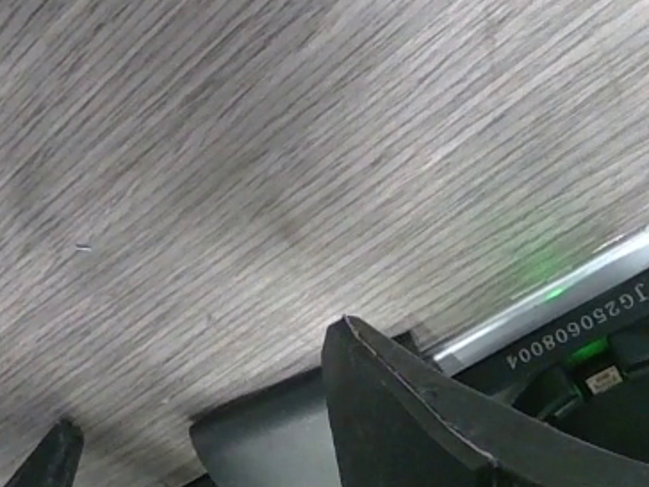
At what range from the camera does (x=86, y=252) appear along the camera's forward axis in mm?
161

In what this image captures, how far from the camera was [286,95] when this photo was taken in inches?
5.74

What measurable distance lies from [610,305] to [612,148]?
0.04m

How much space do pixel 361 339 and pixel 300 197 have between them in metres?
0.04

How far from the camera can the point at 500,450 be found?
8.6 centimetres

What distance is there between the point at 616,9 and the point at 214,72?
0.07 metres

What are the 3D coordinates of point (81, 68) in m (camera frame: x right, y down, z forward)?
(-0.044, -0.032, 0.135)

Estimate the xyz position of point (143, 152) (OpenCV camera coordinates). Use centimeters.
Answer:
(-3.6, -1.8, 14.8)

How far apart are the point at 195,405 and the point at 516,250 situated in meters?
0.09

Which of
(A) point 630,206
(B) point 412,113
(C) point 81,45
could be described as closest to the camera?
(C) point 81,45

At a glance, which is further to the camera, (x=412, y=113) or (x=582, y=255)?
(x=582, y=255)

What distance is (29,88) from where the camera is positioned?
5.34 inches

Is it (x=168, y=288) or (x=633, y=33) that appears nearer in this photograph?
(x=633, y=33)

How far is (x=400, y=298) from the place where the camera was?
7.22 inches

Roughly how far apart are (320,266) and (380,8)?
5.9cm

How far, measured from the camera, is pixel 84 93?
0.14 metres

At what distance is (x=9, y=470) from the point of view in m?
0.20

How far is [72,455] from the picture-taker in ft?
0.62

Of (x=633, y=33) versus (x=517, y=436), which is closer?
(x=517, y=436)

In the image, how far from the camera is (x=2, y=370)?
180 millimetres

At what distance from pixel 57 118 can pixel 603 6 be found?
0.326 ft

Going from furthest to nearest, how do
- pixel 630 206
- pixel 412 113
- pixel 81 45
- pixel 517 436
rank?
pixel 630 206, pixel 412 113, pixel 81 45, pixel 517 436

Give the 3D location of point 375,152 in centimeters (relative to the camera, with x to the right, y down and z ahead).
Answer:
(0.9, -1.8, 15.7)
